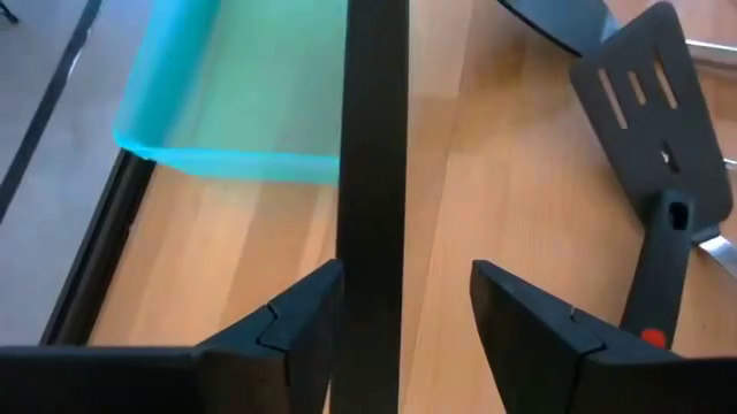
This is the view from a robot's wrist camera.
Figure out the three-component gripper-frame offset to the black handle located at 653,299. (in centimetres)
Right: 15.2 centimetres, down: 6.5 centimetres and forward: 8.6 centimetres

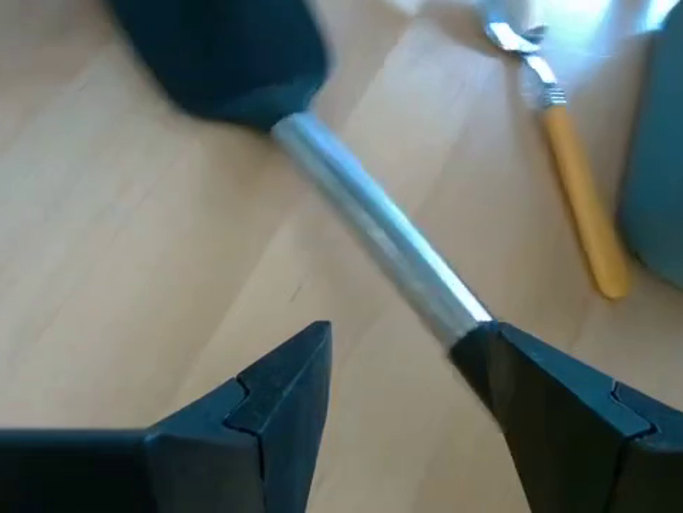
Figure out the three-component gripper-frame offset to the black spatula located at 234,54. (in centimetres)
Left: 6.3 centimetres, up: 7.0 centimetres and forward: 10.2 centimetres

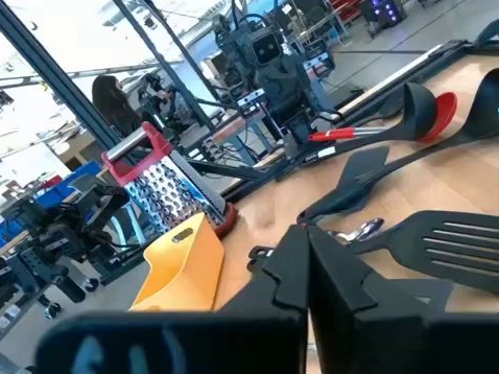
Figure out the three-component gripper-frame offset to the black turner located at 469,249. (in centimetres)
Right: 15.2 centimetres, down: 9.5 centimetres and forward: 15.1 centimetres

